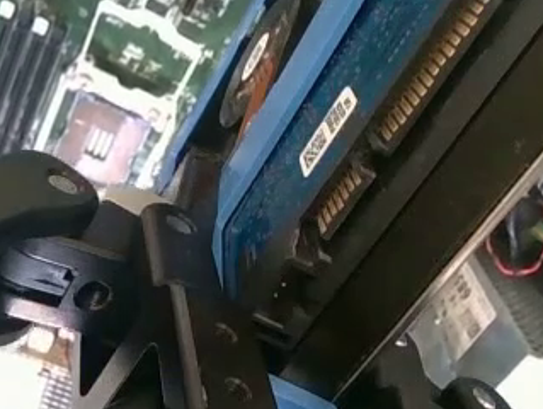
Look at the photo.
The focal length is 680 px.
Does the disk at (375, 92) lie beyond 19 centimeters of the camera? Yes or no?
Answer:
No
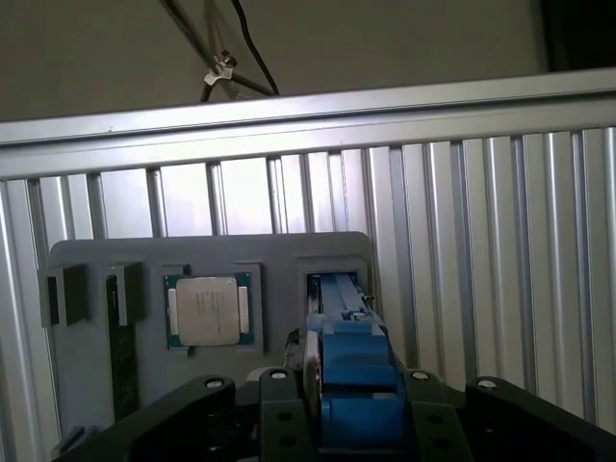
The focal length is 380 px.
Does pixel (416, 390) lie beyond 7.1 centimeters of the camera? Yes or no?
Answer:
Yes
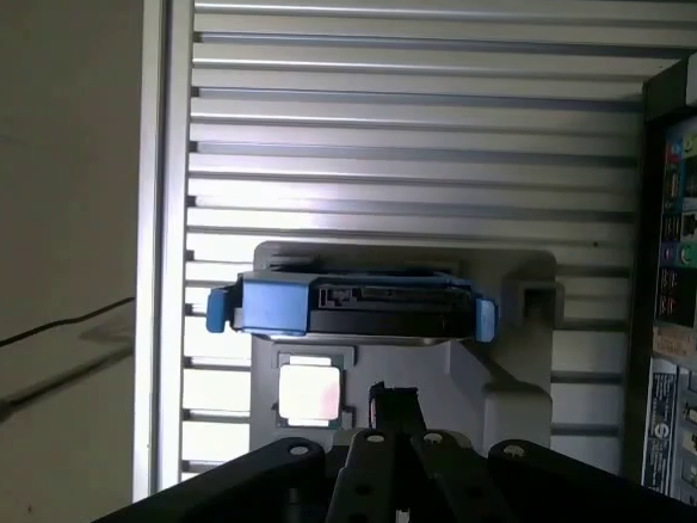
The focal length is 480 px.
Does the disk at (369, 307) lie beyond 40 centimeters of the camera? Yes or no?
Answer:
No
